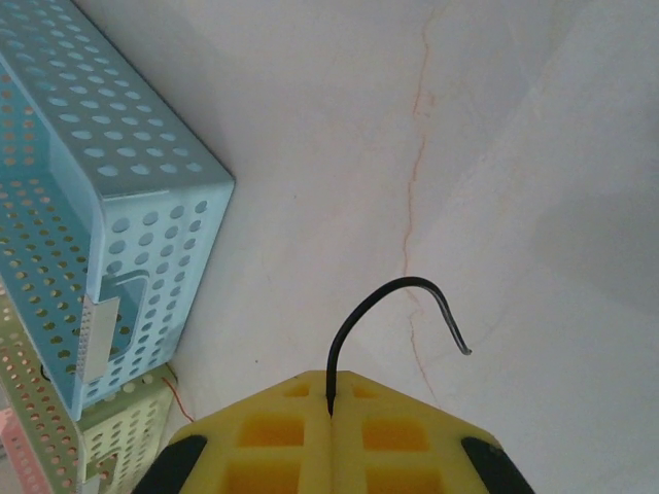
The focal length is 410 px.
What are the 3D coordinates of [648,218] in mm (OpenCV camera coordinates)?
(93, -8, 116)

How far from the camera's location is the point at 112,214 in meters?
0.177

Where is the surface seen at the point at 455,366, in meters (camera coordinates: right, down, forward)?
(0.054, 0.050, 0.169)

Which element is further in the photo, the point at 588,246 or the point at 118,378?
the point at 118,378

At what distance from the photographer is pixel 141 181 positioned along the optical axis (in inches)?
7.58

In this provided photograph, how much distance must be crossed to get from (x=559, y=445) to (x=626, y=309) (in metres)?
0.059

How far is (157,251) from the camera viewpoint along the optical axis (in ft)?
0.731

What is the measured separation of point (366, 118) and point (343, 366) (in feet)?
0.410

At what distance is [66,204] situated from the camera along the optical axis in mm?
412

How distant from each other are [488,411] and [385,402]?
110 mm

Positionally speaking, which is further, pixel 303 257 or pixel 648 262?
pixel 303 257

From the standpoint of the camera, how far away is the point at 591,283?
0.129 metres

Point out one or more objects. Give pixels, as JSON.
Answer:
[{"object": "black cable", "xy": [393, 284]}]

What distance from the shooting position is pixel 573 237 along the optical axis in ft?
0.426

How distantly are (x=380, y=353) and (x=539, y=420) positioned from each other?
71mm

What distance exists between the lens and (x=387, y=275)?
181 mm

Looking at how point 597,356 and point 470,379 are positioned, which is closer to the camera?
point 597,356

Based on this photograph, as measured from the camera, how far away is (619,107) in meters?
0.115
